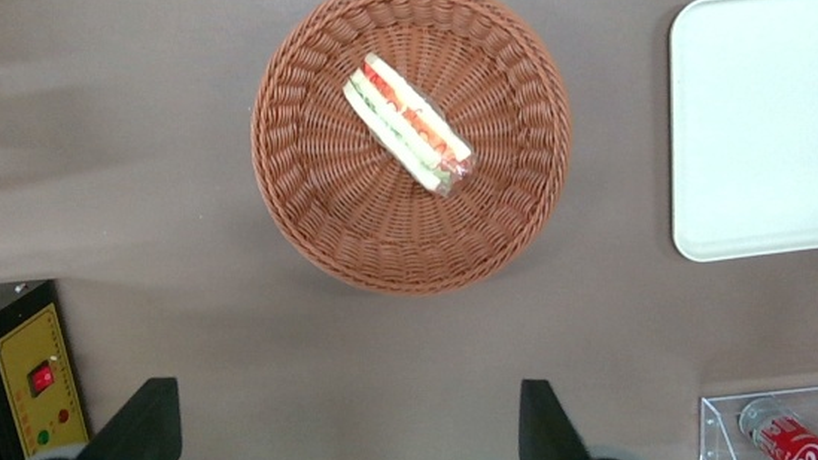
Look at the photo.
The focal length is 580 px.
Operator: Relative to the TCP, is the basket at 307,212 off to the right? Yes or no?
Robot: no
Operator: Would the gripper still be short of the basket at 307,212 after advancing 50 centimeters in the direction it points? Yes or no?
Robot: no
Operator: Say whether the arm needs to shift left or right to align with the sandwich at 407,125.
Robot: right
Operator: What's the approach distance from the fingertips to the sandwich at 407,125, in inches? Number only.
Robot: 13.4
